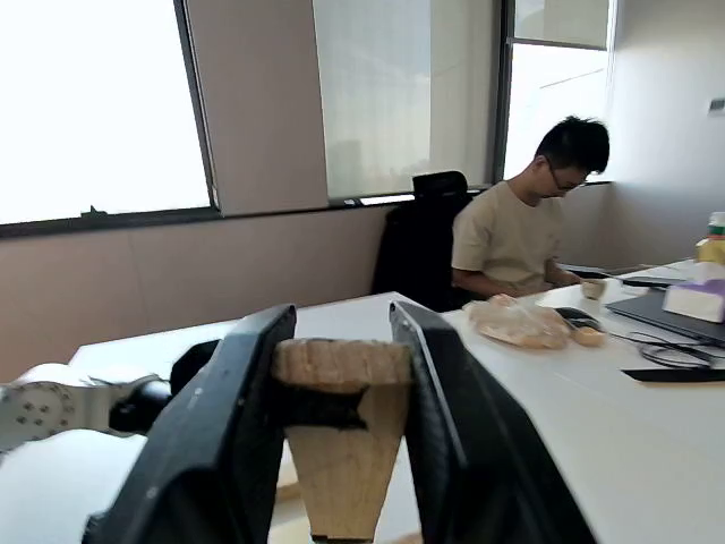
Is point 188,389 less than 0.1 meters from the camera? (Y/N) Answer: Y
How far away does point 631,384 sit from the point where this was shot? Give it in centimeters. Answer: 53
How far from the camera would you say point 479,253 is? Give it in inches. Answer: 48
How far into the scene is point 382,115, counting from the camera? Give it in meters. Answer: 1.66
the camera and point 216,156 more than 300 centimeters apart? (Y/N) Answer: N
